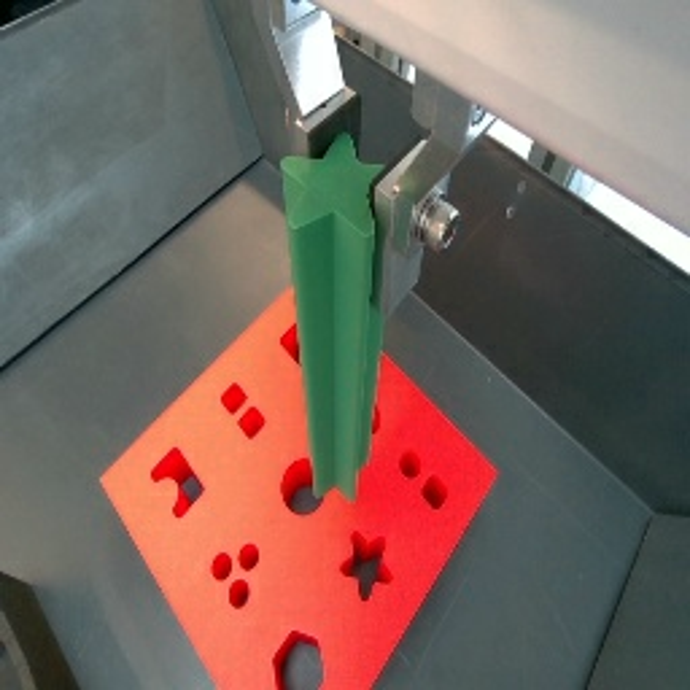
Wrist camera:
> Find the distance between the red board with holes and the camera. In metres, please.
Roughly 0.329 m from the viewpoint.
